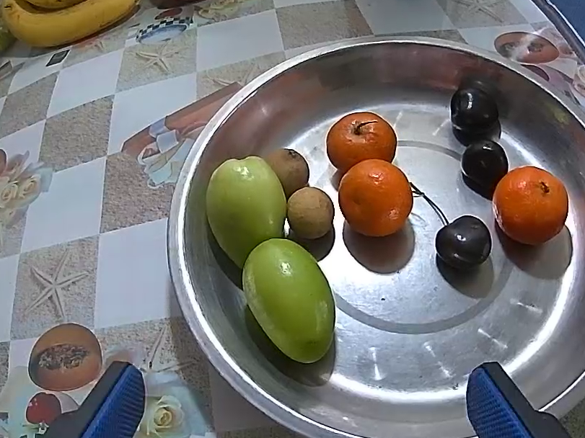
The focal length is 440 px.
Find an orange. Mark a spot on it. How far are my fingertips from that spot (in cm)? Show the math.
Where the fingertips would meet: pixel (305, 368), depth ≈ 12.9 cm
Orange: pixel (374, 195), depth ≈ 20.1 cm
Ahead = object depth − fingertip depth = 20.1 − 12.9 = 7.2 cm
Right of the fingertips ≈ 3.2 cm
Down from the fingertips ≈ -6.0 cm
Straight-line distance = √(ahead² + right² + down²) = √(7.2² + 3.2² + (-6.0)²) = 9.9 cm
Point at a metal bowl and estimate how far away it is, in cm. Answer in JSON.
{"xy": [550, 312], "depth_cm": 19.3}
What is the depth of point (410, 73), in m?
0.255
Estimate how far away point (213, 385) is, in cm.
20.1
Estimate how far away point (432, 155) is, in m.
0.245
